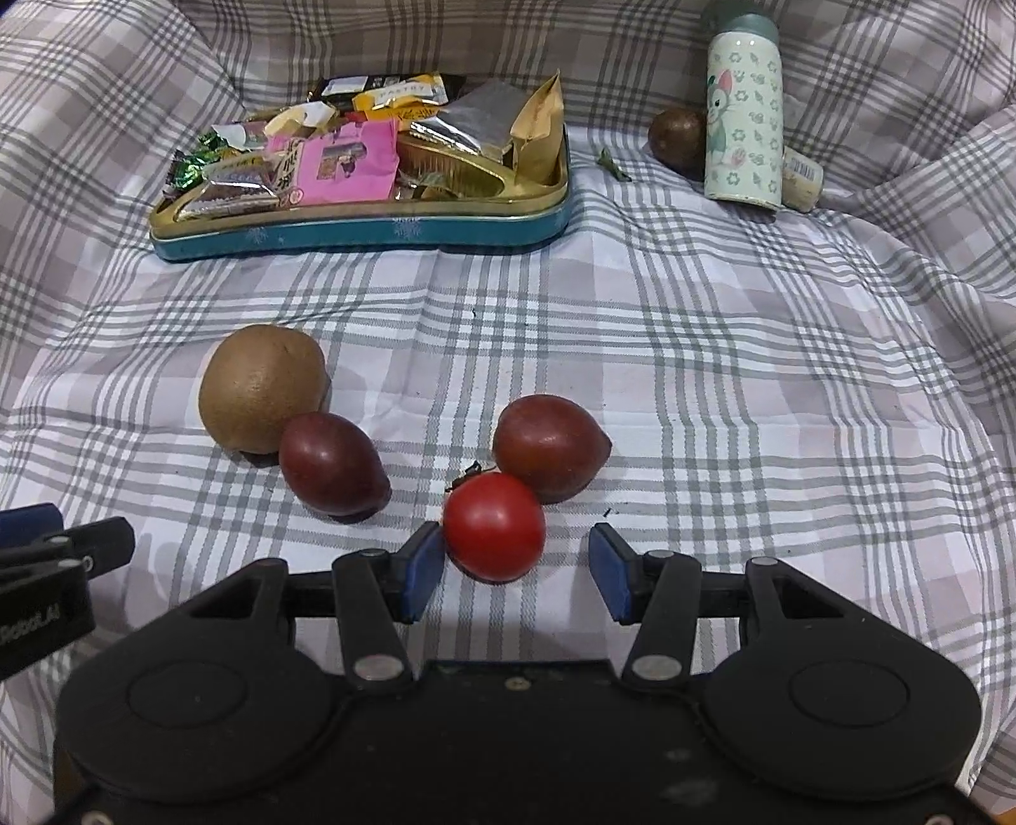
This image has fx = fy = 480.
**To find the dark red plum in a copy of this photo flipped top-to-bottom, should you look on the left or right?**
left

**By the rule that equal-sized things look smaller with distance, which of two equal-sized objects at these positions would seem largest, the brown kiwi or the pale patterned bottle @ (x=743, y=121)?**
the brown kiwi

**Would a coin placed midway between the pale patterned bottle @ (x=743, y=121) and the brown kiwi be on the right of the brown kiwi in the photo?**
yes

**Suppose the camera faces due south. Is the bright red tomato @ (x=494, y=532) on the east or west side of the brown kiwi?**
west

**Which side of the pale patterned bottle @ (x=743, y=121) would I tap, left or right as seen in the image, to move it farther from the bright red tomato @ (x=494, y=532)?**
left

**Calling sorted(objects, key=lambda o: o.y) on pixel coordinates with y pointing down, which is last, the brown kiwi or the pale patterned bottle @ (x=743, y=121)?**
the brown kiwi

